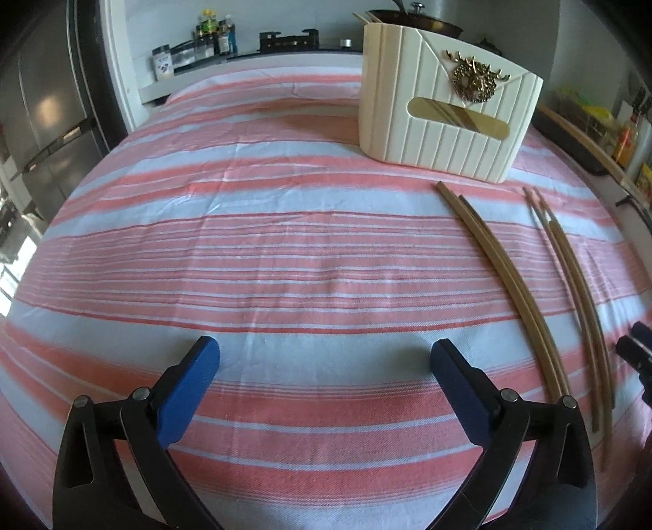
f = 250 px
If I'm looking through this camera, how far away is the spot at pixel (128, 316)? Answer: 116mm
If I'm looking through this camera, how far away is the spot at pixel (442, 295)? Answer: 127mm
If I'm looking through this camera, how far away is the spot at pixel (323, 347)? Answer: 112mm
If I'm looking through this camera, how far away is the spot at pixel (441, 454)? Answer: 79mm
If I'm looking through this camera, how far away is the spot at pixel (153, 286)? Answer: 128mm
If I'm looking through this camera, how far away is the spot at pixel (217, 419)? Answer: 89mm
